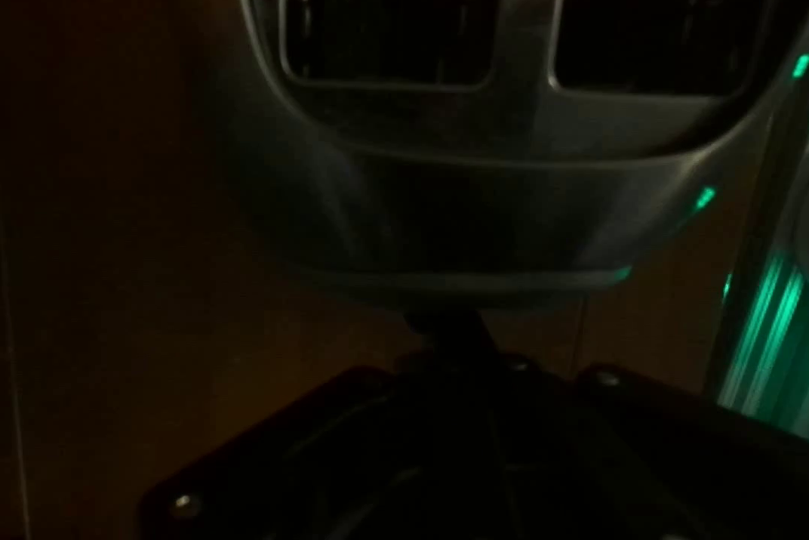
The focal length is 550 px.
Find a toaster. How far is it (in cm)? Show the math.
Location: (514, 211)
Edges: (219, 151), (736, 151)
Apparent size = 736 − 219 = 517 px
True size ≈ 10.4 cm
Depth = focal length × true size / apparent size = 550 × 10.4 / 517 = 11.1 cm
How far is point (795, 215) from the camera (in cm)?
39.6
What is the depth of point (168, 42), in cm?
25.8
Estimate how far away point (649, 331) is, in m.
0.312
